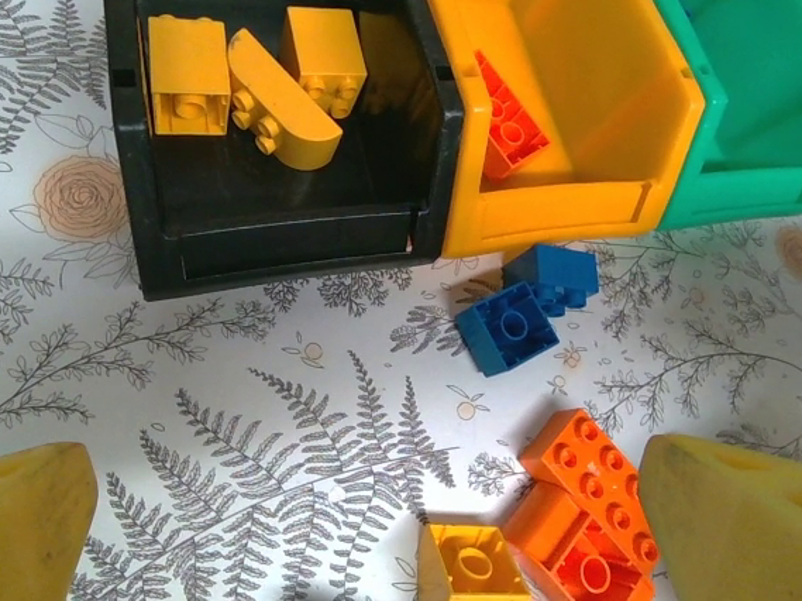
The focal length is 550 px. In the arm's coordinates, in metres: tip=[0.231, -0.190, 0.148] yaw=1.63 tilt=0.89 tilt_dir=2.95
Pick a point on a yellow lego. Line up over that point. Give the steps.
Yellow lego: pixel (320, 54)
Going straight down, the gripper lands at: (263, 481)
Offset right in the image ~ 0.011 m
Offset up in the image ~ 0.180 m
Image right, in the arm's axes = (cos(yaw), sin(yaw)) = (cos(1.63), sin(1.63)) = (-0.059, 0.998)
Image up, in the arm's axes = (-sin(yaw), cos(yaw)) = (-0.998, -0.059)
Move = offset right * image right + offset up * image up = 0.011 * (-0.059, 0.998) + 0.180 * (-0.998, -0.059) = (-0.180, 0.000) m
Target = tip + move = (0.231, -0.190) + (-0.180, 0.000) = (0.051, -0.190) m
Length of the move = sqrt((-0.180)**2 + 0.000**2) = 0.180 m
Lined up before moving (within 0.02 m)? 0.180 >= 0.02, so no
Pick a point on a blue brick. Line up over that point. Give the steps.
Blue brick: pixel (506, 329)
Going straight down, the gripper lands at: (263, 481)
Offset right in the image ~ 0.104 m
Offset up in the image ~ 0.063 m
Image right, in the arm's axes = (cos(yaw), sin(yaw)) = (cos(1.63), sin(1.63)) = (-0.059, 0.998)
Image up, in the arm's axes = (-sin(yaw), cos(yaw)) = (-0.998, -0.059)
Move = offset right * image right + offset up * image up = 0.104 * (-0.059, 0.998) + 0.063 * (-0.998, -0.059) = (-0.069, 0.100) m
Target = tip + move = (0.231, -0.190) + (-0.069, 0.100) = (0.162, -0.090) m
Length of the move = sqrt((-0.069)**2 + 0.100**2) = 0.121 m
Lined up before moving (within 0.02 m)? 0.121 >= 0.02, so no
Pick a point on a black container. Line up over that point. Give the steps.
Black container: pixel (243, 233)
Going straight down, the gripper lands at: (263, 481)
Offset right in the image ~ -0.018 m
Offset up in the image ~ 0.081 m
Image right, in the arm's axes = (cos(yaw), sin(yaw)) = (cos(1.63), sin(1.63)) = (-0.059, 0.998)
Image up, in the arm's axes = (-sin(yaw), cos(yaw)) = (-0.998, -0.059)
Move = offset right * image right + offset up * image up = -0.018 * (-0.059, 0.998) + 0.081 * (-0.998, -0.059) = (-0.080, -0.023) m
Target = tip + move = (0.231, -0.190) + (-0.080, -0.023) = (0.151, -0.213) m
Length of the move = sqrt((-0.080)**2 + (-0.023)**2) = 0.083 m
Lined up before moving (within 0.02 m)? 0.083 >= 0.02, so no
